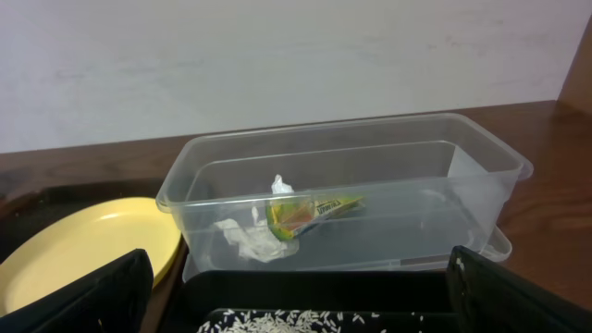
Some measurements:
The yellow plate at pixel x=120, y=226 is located 365 millimetres from the end effector's fingertips.
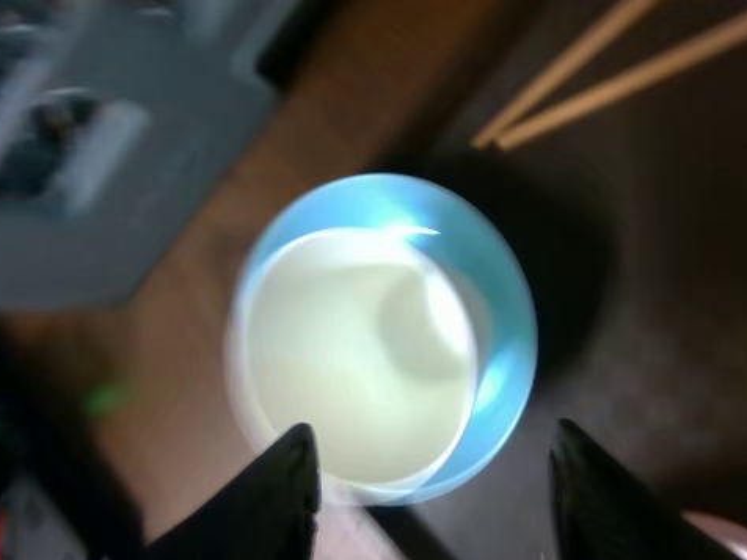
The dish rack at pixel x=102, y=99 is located 193 millimetres from the end effector's fingertips.
